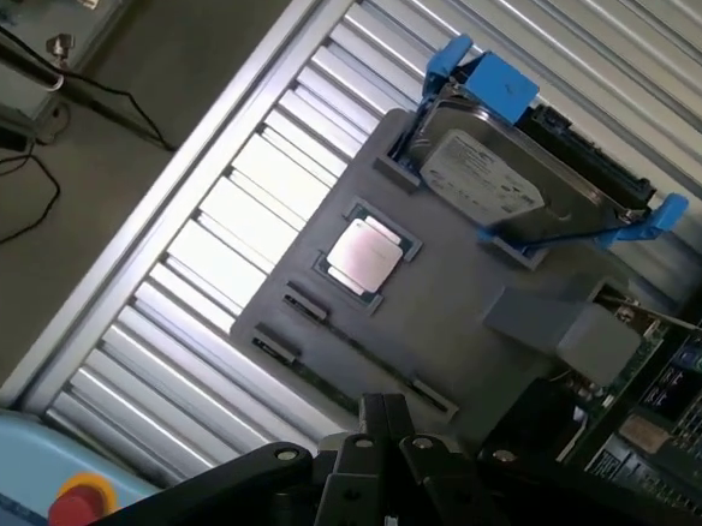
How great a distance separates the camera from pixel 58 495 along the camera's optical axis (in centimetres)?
30.3

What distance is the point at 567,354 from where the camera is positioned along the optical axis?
207mm

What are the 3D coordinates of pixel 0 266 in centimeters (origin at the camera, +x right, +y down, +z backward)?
(-89.1, 0.8, -118.1)

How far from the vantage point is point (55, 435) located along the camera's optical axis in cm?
30.9

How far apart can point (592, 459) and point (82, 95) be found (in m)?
0.541

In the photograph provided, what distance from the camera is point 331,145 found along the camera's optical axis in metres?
0.349

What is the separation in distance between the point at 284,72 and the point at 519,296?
0.231 m

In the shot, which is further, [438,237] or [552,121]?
[438,237]

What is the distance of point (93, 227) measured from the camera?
1.177 meters

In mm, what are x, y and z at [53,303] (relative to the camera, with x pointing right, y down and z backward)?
(-751, 102, -1176)

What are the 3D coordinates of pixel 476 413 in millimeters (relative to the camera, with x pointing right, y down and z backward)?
(90, 109, -340)

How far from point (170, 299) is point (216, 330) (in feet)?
0.137

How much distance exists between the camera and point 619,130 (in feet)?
1.160

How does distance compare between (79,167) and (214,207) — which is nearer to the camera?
(214,207)

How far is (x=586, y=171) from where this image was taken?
195 mm

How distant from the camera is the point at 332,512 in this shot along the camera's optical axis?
0.078 meters

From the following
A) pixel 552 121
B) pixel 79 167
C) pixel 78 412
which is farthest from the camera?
pixel 79 167

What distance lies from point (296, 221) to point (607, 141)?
9.47 inches

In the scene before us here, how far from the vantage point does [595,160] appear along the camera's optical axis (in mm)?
194

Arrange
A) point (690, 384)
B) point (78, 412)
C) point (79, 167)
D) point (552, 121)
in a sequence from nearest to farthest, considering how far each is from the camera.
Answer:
point (552, 121) < point (690, 384) < point (78, 412) < point (79, 167)

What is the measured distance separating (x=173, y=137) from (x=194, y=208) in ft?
3.021

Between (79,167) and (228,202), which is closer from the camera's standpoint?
(228,202)

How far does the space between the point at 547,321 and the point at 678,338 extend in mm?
164
